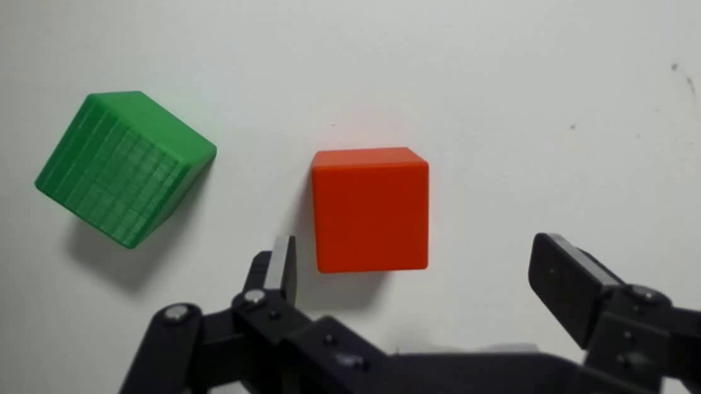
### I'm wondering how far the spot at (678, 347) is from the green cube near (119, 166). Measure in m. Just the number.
0.191

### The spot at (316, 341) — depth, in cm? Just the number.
8.9

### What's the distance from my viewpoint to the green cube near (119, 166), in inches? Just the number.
6.8

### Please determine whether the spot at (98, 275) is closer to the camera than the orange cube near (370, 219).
no

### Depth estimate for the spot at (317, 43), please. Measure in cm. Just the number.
21.4

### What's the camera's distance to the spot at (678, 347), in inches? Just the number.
4.3

